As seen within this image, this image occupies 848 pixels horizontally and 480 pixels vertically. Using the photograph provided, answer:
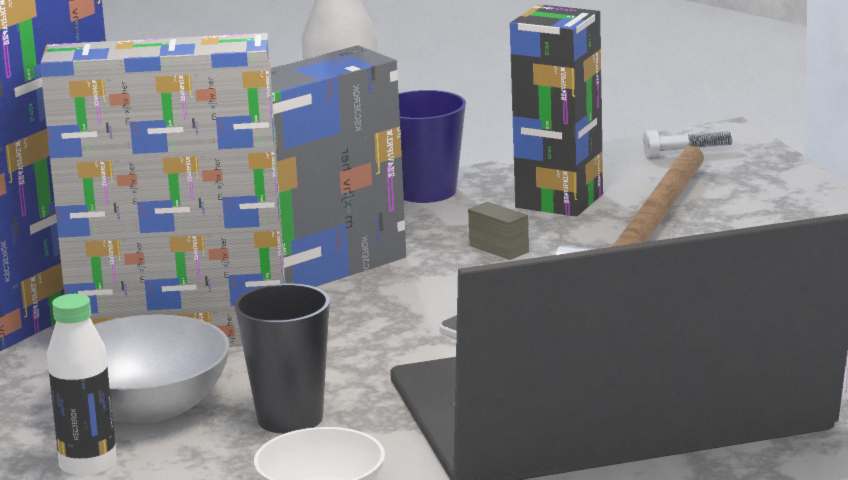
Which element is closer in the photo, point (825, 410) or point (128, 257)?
point (825, 410)

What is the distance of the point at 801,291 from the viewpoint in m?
1.970

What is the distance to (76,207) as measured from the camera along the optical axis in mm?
2208

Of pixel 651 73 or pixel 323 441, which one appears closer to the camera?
pixel 323 441

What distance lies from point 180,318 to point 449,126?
1.506 feet

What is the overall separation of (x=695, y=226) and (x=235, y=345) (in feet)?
1.662

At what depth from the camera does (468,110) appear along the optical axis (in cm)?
534.6

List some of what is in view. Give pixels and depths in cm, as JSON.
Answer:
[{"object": "bolt", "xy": [682, 141], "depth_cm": 266.0}, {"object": "box", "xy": [557, 109], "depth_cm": 248.7}]

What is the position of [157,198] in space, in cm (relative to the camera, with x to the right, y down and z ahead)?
(-23.6, -3.7, 220.8)

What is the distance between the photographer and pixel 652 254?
1.910 m

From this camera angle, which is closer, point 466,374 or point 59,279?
point 466,374

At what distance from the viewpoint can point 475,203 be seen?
256.9 cm

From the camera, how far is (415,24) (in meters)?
5.934

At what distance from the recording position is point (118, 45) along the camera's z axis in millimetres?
2192

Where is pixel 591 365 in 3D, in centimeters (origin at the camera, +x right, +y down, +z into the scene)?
(13.2, 9.9, 195.5)

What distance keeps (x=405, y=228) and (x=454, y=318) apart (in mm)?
250

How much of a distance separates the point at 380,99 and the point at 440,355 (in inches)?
11.02

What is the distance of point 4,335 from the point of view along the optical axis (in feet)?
7.466
